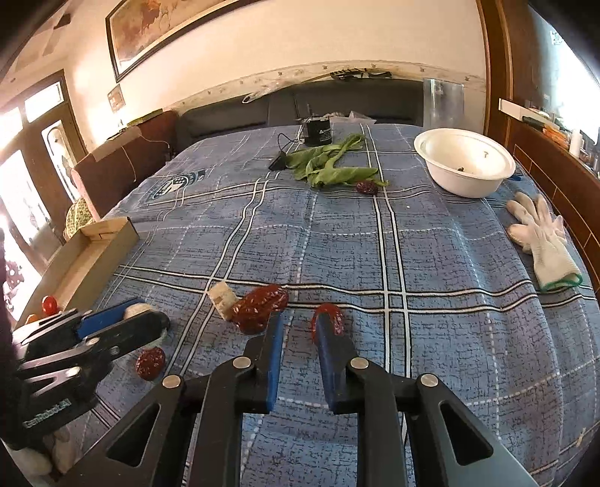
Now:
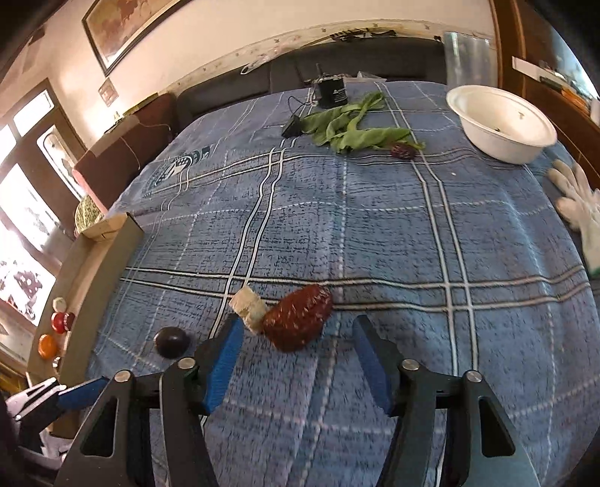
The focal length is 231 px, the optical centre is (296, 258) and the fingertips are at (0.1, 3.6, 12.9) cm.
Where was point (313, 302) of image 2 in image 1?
[271, 295]
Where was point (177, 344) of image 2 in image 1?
[159, 324]
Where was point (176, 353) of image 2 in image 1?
[158, 332]
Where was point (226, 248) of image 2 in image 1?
[210, 256]
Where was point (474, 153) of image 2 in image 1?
[433, 189]
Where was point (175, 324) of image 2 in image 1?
[160, 312]
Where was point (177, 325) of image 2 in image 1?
[161, 312]
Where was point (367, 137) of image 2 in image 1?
[339, 175]
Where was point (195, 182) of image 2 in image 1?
[190, 200]
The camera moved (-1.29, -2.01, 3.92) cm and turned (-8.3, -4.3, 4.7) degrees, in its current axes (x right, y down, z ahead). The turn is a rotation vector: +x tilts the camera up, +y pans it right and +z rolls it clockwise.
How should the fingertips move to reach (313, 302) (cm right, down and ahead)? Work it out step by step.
In image 1: (271, 295)
Lens distortion: small
Corrected for the turn = (271, 295) rotated by (8.3, 4.3, -4.7) degrees = (290, 262)
Disparity in y = 262 - 302 = -40 px
Pixels from centre = 262 - 258 = 4 px
Depth = (focal length * move down - pixels from centre * move ahead) / disparity = (231 * (-2.01) - 4 * 3.92) / (-40) = (-464.31 - 15.68) / (-40) = -479.99 / (-40) = 12.0 cm
Right of the camera = (x - centre x) * depth / focal length = (313 - 296) * 12.0 / 231 = 0.9 cm
Down from the camera = (y - centre y) * depth / focal length = (302 - 258) * 12.0 / 231 = 2.3 cm
From the fingertips = (right, down, depth) - fingertips = (0.9, 2.3, 12.0) - (0.1, 3.6, 12.9) = (0.8, -1.3, -0.9) cm
Between the fingers? maybe
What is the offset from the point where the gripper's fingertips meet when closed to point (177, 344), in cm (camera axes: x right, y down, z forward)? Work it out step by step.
In image 1: (159, 324)
Lens distortion: large, but it has little effect on this depth
Corrected for the turn = (159, 324) rotated by (8.3, 4.3, -4.7) degrees = (189, 297)
Disparity in y = 297 - 344 = -47 px
Pixels from centre = 297 - 258 = 39 px
Depth = (focal length * move down - pixels from centre * move ahead) / disparity = (231 * (-2.01) - 39 * 3.92) / (-47) = (-464.31 - 152.88) / (-47) = -617.19 / (-47) = 13.1 cm
Right of the camera ≈ -7.9 cm
Down from the camera ≈ 5.7 cm
From the fingertips = (right, down, depth) - fingertips = (-7.9, 5.7, 13.1) - (0.1, 3.6, 12.9) = (-8.0, 2.1, 0.2) cm
Between the fingers? no
